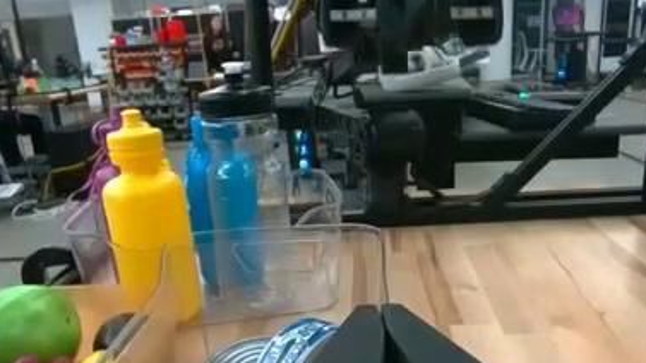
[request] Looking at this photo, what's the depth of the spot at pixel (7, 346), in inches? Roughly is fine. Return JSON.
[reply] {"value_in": 15}
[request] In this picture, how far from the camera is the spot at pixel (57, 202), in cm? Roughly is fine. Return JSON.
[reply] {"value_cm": 448}
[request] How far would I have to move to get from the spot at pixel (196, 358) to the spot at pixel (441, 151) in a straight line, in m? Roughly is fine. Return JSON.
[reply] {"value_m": 0.72}
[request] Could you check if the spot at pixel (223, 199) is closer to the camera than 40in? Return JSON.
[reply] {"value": true}
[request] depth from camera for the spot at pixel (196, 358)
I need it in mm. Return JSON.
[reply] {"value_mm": 456}
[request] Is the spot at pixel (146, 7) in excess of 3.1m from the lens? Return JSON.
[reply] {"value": true}
